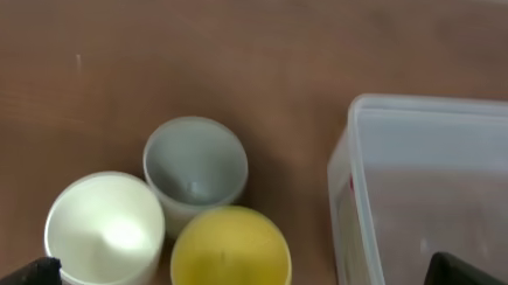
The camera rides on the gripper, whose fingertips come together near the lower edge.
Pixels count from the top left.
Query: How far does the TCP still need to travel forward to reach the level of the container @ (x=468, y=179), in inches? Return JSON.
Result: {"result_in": 10.5}
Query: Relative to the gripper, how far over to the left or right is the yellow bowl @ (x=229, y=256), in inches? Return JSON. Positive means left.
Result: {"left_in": 0.2}
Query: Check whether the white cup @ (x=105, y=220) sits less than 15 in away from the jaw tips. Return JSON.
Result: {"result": true}
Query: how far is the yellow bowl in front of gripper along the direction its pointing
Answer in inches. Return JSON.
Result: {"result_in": 6.1}
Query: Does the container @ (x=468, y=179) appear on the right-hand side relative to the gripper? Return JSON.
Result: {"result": true}
